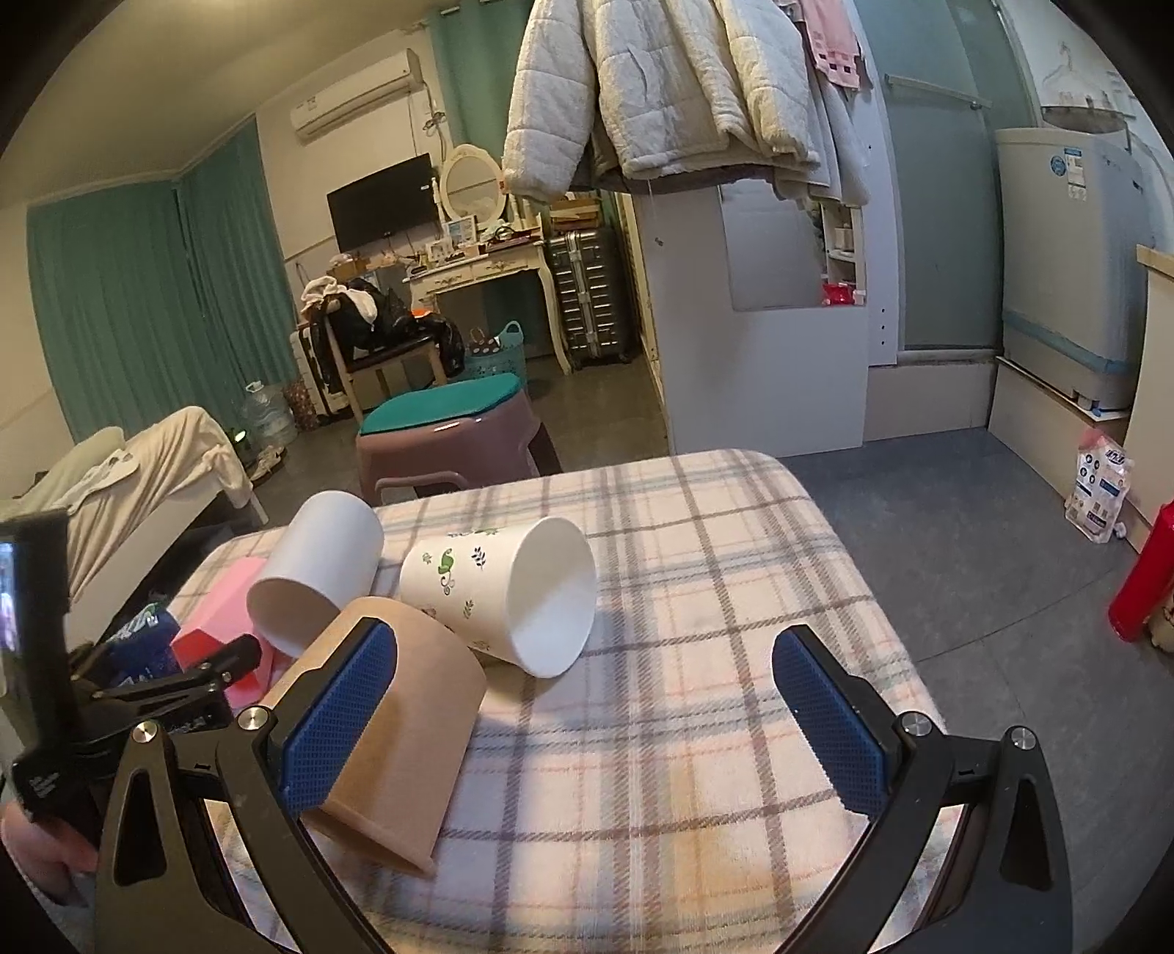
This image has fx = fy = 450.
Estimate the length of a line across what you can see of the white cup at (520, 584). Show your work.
Physical size ≈ 9.5 cm
Opposite edges: (422, 539), (592, 617)
Size in the image = √((592 - 422)² + (617 - 539)²) = 187 px
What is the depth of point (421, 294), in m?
2.093
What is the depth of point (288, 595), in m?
0.201
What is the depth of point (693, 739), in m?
0.161
